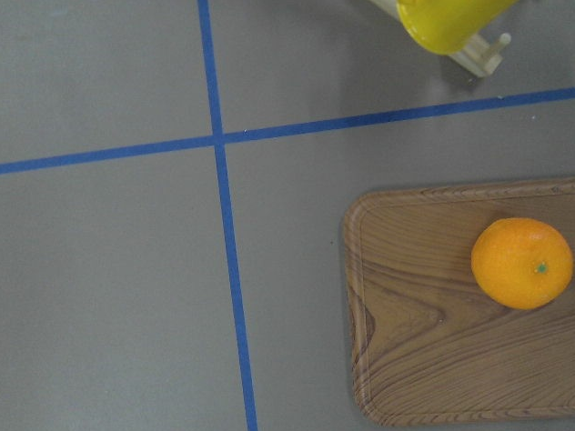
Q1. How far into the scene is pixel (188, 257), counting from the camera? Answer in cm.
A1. 41.3

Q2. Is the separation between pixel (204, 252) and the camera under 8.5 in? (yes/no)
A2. no

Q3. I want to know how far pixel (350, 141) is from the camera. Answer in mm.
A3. 400

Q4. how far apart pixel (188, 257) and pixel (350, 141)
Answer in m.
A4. 0.193

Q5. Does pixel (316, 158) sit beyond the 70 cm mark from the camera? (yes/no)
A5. no

